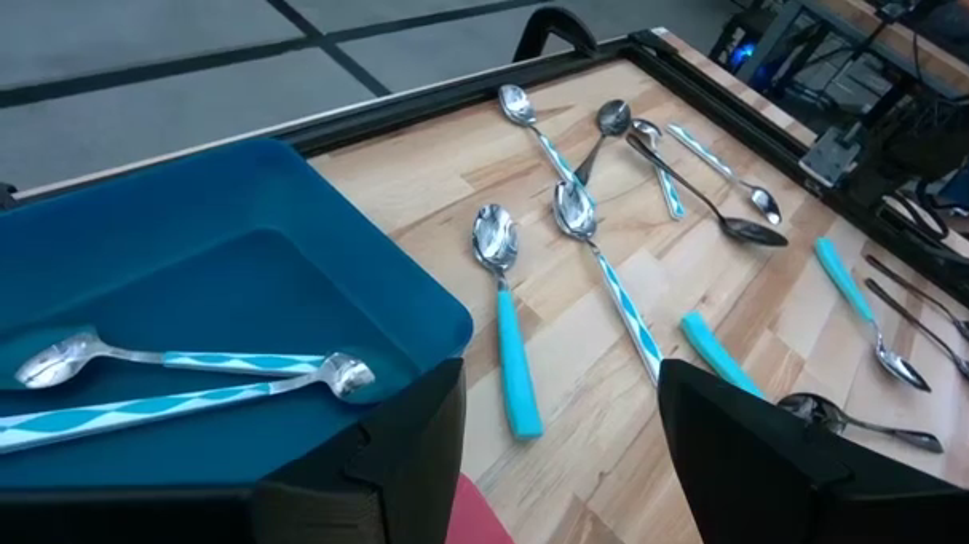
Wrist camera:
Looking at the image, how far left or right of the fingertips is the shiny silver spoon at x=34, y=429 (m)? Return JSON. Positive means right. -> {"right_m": -0.231}
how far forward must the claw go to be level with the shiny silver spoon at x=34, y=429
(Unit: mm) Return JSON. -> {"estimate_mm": 101}
